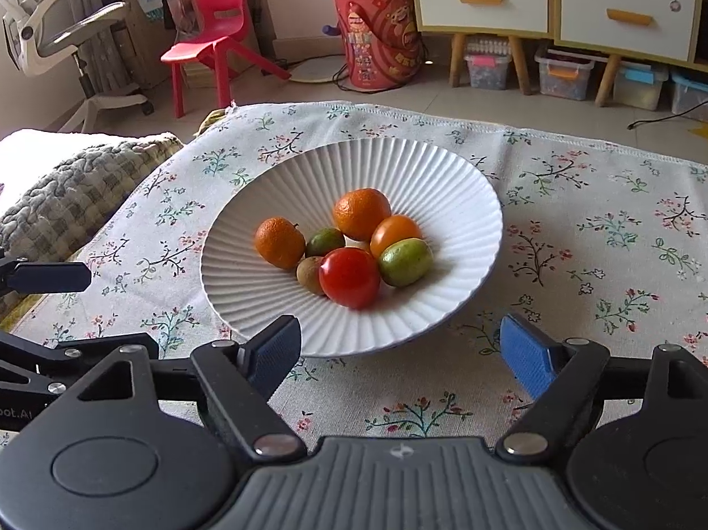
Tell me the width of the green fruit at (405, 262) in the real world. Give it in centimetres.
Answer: 3.4 cm
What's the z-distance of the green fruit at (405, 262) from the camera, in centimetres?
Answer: 25.3 cm
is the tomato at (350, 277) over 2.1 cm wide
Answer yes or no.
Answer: yes
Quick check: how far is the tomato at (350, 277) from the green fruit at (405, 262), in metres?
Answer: 0.034 m
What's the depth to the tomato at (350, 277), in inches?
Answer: 9.6 in
